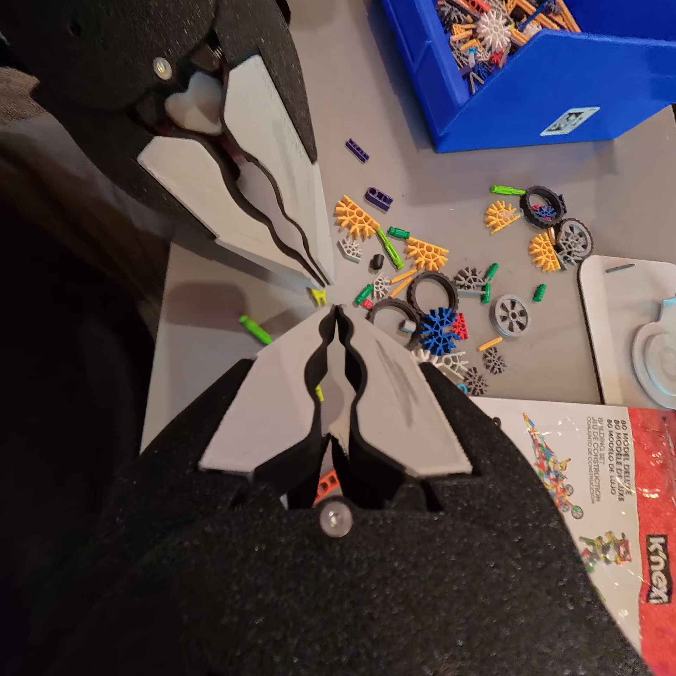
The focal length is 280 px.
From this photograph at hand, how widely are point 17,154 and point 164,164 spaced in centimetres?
26.2

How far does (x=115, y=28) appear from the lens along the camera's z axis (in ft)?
0.307

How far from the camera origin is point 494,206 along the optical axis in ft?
0.862

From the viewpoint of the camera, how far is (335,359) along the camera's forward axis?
20.4 cm

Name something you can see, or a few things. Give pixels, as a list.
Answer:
- small yellow clip (318, 295)

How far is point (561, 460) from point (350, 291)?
0.719 feet

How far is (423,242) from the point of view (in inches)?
9.24

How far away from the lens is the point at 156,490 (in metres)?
0.059

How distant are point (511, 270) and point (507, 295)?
3.2 centimetres

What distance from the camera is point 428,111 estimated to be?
10.00 inches

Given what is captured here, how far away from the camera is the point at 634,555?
23.0 cm

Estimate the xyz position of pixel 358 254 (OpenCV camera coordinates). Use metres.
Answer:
(0.016, -0.065, 0.221)

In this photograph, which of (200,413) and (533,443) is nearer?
(200,413)

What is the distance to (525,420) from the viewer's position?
0.739 feet

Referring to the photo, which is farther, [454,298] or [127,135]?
[454,298]

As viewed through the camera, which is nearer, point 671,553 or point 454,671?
point 454,671

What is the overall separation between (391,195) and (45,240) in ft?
0.842

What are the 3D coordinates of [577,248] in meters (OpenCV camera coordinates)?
(0.234, -0.088, 0.277)
